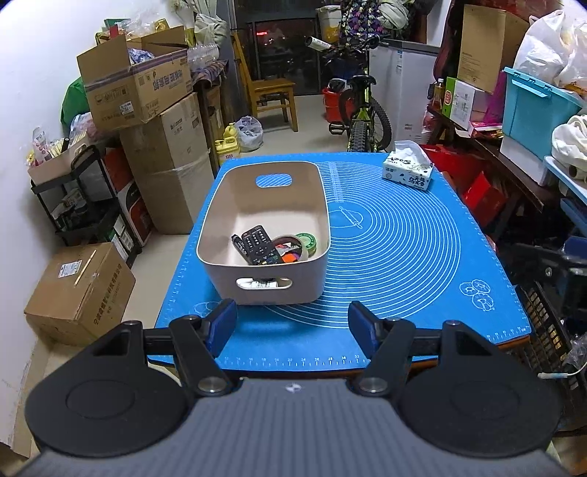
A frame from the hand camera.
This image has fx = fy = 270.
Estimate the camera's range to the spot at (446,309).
16.6 in.

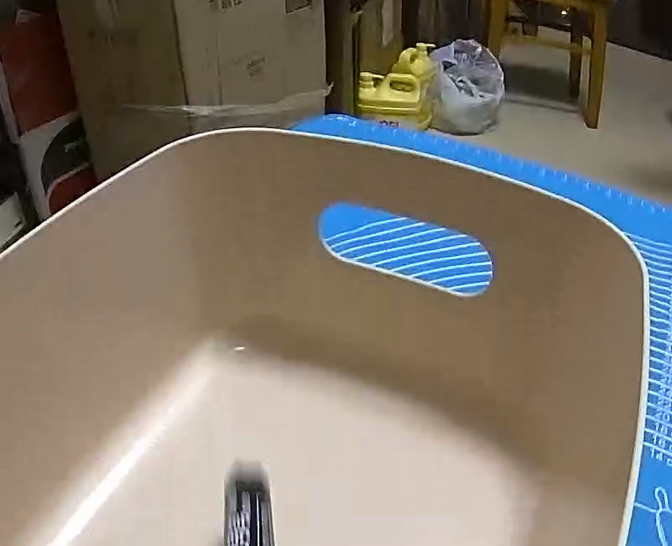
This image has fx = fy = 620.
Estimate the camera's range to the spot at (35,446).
8.9 in.

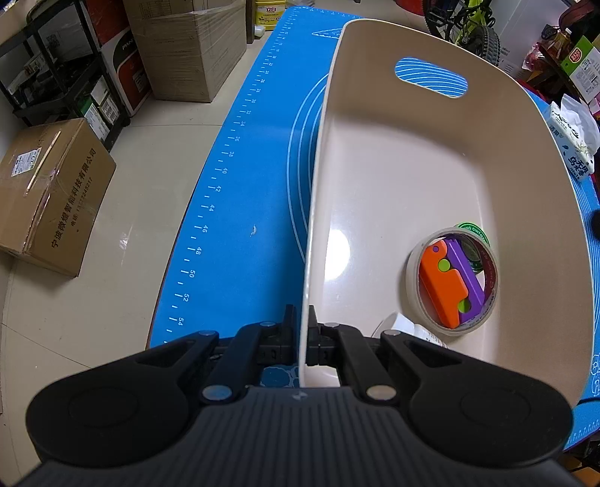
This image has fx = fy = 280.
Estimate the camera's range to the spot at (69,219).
22.3 in.

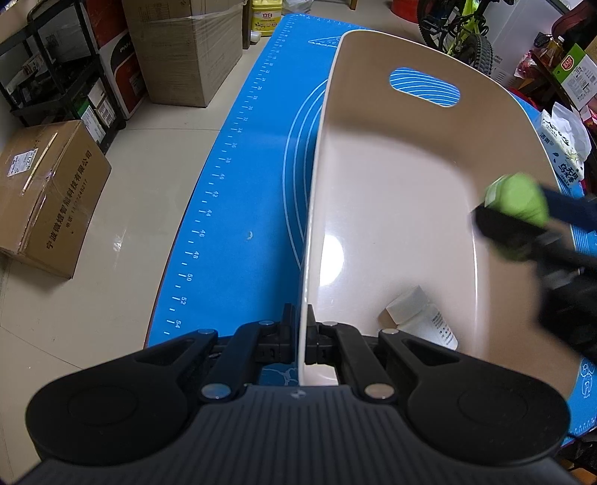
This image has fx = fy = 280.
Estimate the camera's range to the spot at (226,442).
1.7 in.

